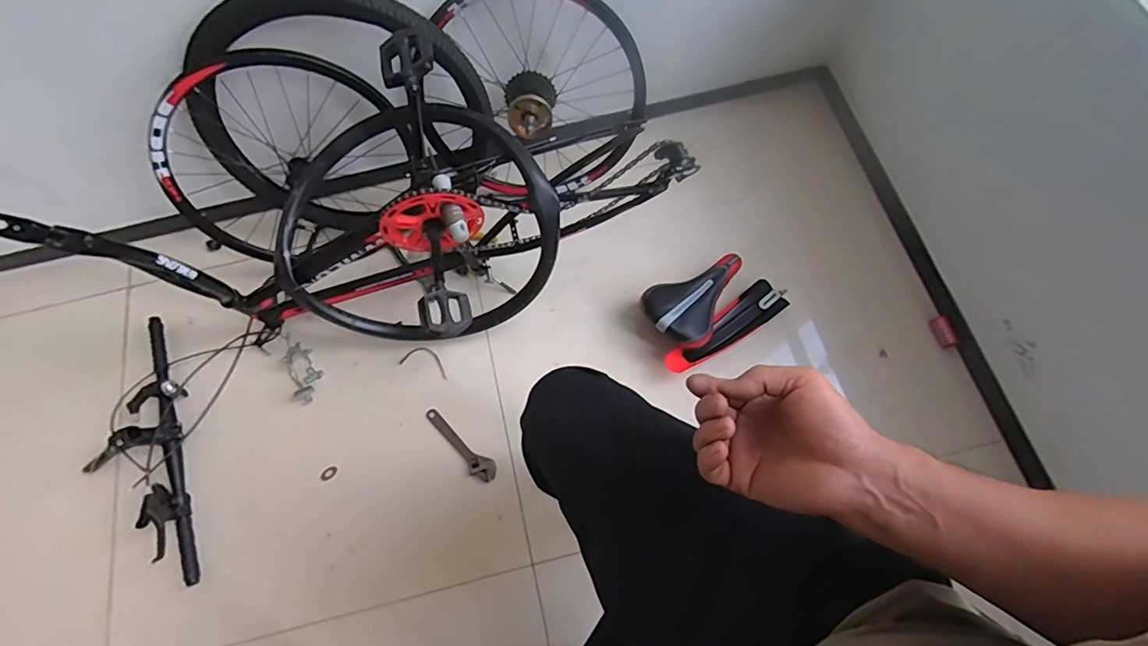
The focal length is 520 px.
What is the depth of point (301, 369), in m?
1.058
